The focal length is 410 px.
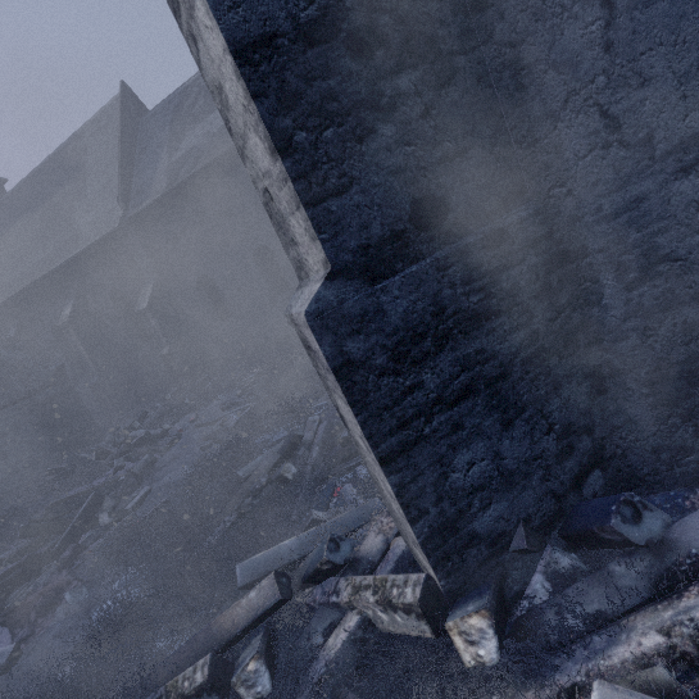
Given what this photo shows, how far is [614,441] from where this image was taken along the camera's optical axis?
2.49 m

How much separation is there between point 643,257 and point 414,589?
6.88 ft

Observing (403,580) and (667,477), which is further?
(667,477)

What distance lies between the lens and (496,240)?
6.93 ft

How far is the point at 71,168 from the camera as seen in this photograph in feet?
62.2

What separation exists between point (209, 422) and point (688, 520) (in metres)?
9.79

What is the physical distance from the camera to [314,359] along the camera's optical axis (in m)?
2.24

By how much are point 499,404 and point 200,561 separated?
323cm

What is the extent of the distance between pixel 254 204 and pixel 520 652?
14.9 metres

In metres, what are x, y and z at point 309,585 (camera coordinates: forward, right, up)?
(2.97, -0.30, -1.74)

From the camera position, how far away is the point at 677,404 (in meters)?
2.34

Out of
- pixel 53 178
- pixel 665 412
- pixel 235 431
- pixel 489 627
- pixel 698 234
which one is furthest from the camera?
pixel 53 178

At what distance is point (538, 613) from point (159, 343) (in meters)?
16.2

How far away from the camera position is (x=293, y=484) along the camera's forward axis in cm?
477

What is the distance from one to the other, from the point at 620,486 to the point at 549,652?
3.54 ft

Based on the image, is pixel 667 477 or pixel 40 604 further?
pixel 40 604

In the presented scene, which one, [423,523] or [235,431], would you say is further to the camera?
[235,431]

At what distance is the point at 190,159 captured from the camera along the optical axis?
15.0 m

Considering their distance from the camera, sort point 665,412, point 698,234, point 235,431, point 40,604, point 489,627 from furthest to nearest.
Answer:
point 235,431 > point 40,604 > point 665,412 > point 698,234 > point 489,627

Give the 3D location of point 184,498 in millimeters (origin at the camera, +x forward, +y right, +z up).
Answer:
(5871, -2429, -2182)

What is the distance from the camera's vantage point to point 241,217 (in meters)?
14.9

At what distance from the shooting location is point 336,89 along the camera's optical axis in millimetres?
1815

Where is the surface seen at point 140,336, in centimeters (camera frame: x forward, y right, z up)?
(1787, -929, 55)
